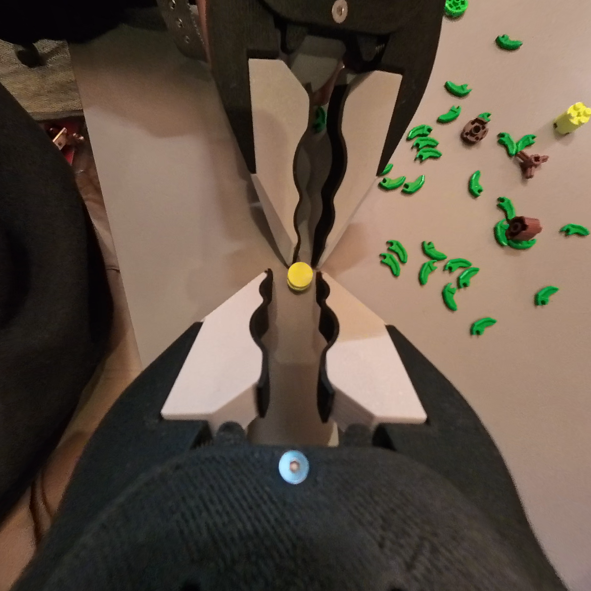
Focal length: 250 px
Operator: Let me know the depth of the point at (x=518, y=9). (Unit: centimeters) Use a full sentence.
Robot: The point at (x=518, y=9) sits 19.4 centimeters from the camera.
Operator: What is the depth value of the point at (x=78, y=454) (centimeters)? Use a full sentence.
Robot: The depth of the point at (x=78, y=454) is 17.9 centimeters.
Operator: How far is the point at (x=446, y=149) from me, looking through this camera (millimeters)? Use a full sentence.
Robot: The depth of the point at (x=446, y=149) is 182 millimeters.
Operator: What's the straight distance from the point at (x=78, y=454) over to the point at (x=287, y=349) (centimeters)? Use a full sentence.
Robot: In the real scene, the point at (x=78, y=454) and the point at (x=287, y=349) are separated by 17.2 centimeters, point to point.
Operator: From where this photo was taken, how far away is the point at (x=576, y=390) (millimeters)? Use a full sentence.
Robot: The camera is separated from the point at (x=576, y=390) by 168 millimeters.
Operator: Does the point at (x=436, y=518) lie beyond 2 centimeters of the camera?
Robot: yep
